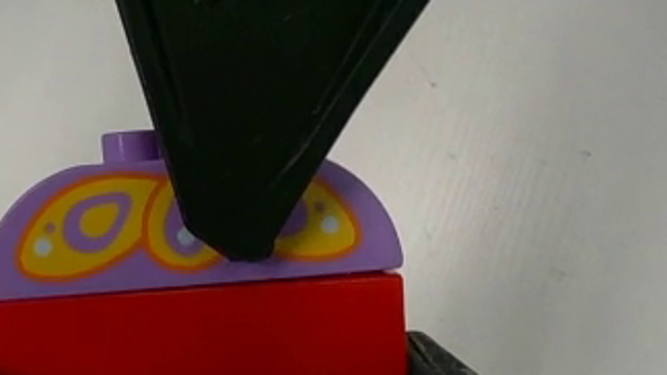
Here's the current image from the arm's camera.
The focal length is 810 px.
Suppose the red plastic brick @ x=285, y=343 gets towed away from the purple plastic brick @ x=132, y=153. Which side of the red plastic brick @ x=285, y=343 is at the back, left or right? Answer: Left
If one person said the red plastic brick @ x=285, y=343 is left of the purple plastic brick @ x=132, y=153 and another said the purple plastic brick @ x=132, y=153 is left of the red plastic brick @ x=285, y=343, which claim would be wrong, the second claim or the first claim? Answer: The first claim
